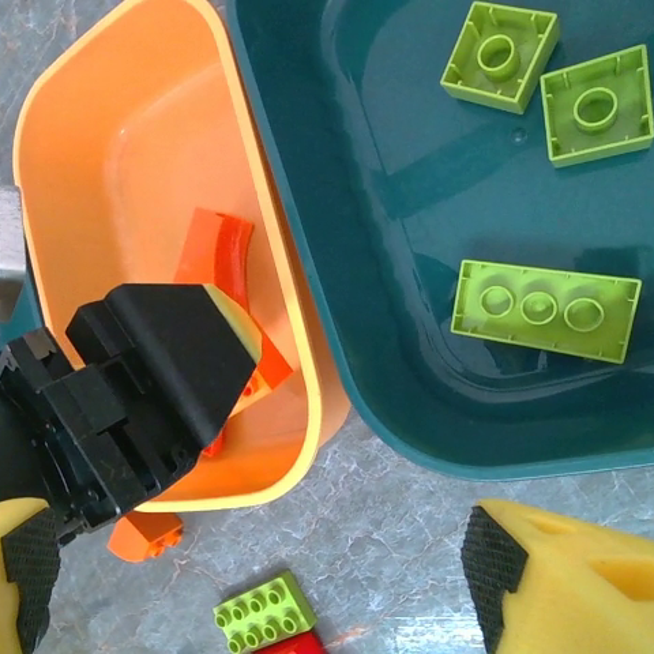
**Question:** The yellow-green lego at (577, 314) would vanish from the frame earliest under a pan in which direction, left or right?
**Answer:** left

**Question:** If this photo were mirrored horizontally, on which side of the gripper would the yellow-green lego at (577, 314) appear, right or left?
**Answer:** left

